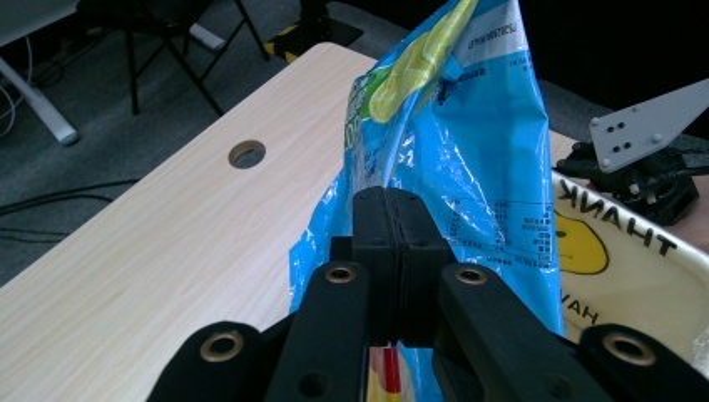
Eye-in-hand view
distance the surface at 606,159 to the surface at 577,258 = 8.0 cm.
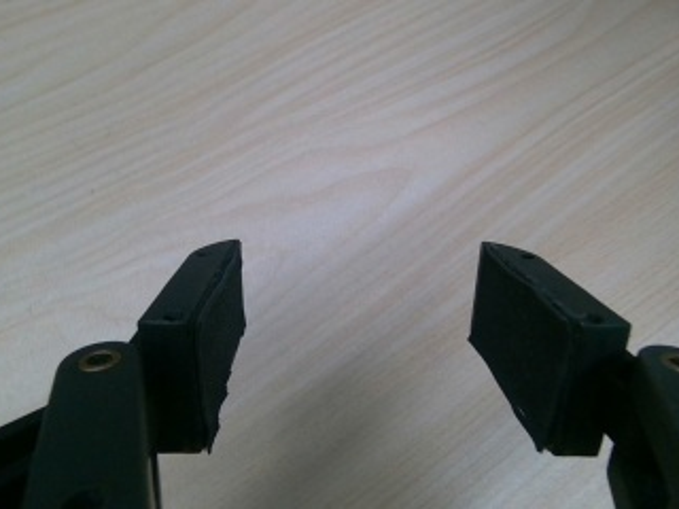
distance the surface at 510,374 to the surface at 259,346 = 7.8 cm.
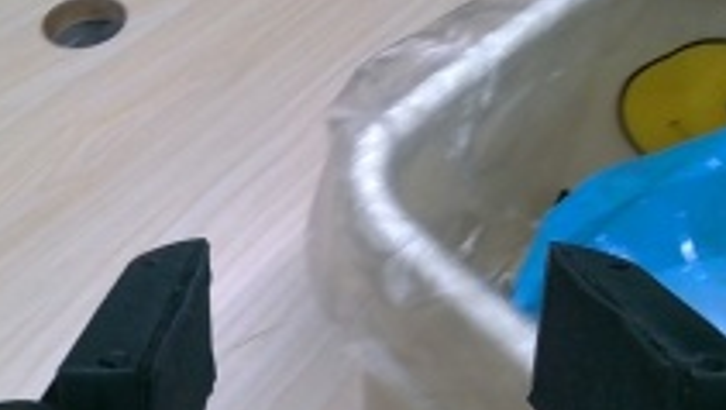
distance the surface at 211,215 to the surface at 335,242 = 19.3 cm.
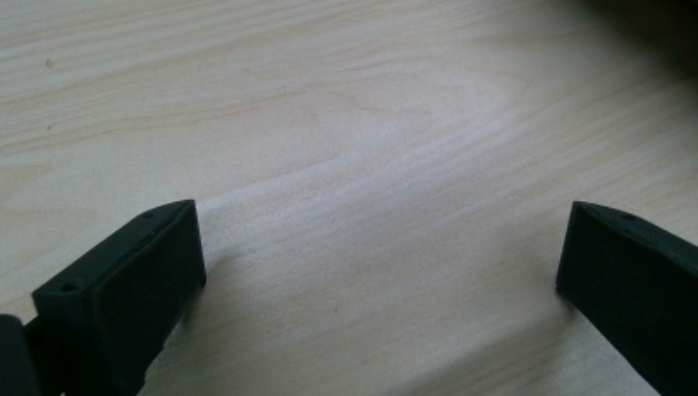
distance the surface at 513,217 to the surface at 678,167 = 5.6 cm.
